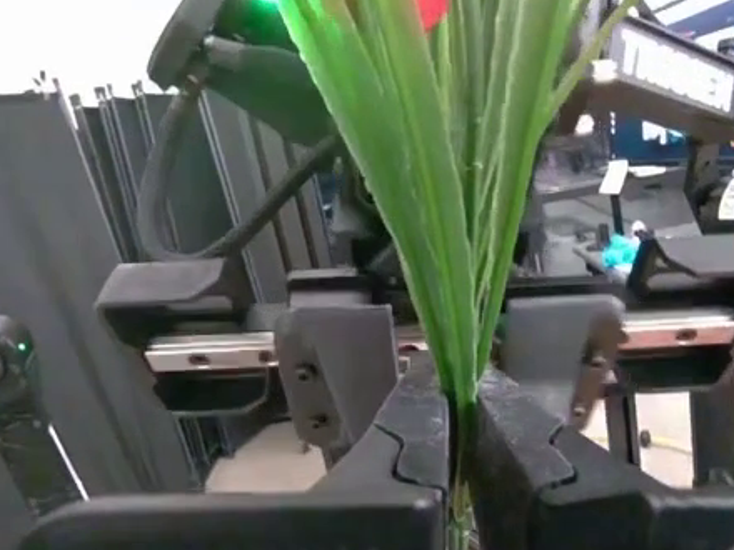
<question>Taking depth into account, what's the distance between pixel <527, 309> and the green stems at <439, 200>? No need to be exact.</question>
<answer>65 mm</answer>
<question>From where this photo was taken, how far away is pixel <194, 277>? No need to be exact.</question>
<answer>144 mm</answer>
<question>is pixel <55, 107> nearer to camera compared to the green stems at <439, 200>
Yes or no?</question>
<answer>No</answer>
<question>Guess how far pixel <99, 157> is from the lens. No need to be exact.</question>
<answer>2210 mm</answer>
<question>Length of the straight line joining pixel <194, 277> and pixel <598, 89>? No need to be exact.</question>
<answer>211 mm</answer>
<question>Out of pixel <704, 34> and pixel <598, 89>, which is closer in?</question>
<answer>Pixel <598, 89></answer>
